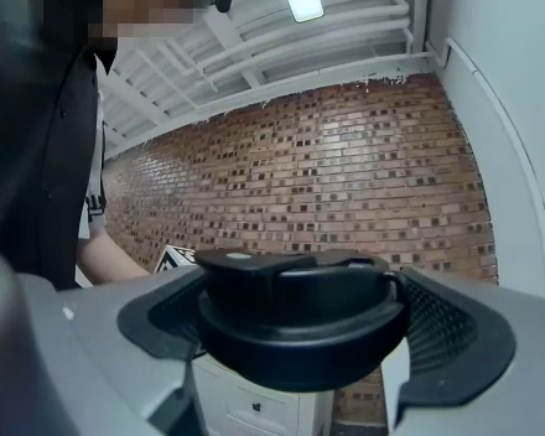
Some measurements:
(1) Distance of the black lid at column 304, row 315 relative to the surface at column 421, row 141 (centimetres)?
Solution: approximately 127cm
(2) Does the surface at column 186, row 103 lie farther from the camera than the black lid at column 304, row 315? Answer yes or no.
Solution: yes
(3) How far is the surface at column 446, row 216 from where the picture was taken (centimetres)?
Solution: approximately 74cm
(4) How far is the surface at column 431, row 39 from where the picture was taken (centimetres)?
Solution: approximately 66cm
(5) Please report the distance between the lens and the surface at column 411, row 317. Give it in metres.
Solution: approximately 0.09m
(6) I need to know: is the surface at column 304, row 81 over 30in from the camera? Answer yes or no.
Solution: yes
